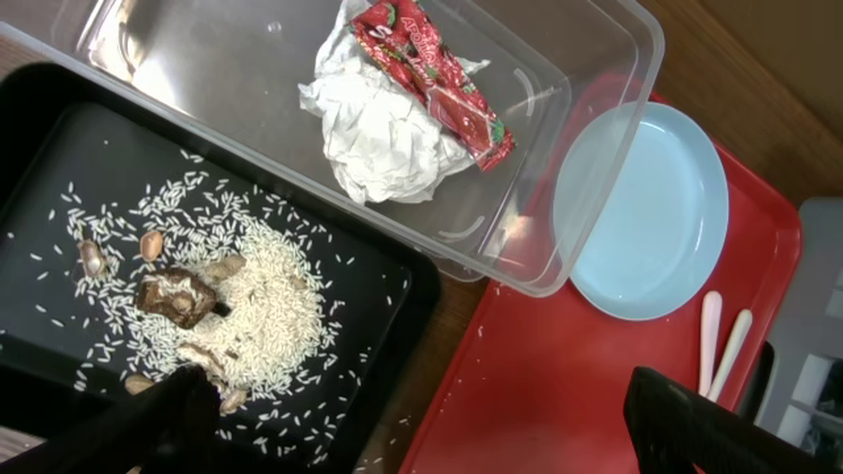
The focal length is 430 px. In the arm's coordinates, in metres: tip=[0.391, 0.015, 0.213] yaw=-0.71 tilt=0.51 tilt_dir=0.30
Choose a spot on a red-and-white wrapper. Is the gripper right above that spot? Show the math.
Red-and-white wrapper: at (435, 73)
Spot straight below the gripper: (331, 275)
Gap right in the picture ≈ 0.065 m
Gap up in the picture ≈ 0.142 m
Picture right, in the arm's axes = (cos(yaw), sin(yaw)) = (cos(-0.71), sin(-0.71)) = (0.758, -0.652)
Picture up, in the arm's axes = (-sin(yaw), cos(yaw)) = (0.652, 0.758)
Move = gap right × picture right + gap up × picture up = 0.065 × (0.758, -0.652) + 0.142 × (0.652, 0.758) = (0.142, 0.065) m
Goal = tip + move = (0.391, 0.015) + (0.142, 0.065) = (0.533, 0.080) m
Length of the move = √(0.142² + 0.065²) = 0.156 m
Lined up (within 0.02 m)? 0.156 ≥ 0.02, so no
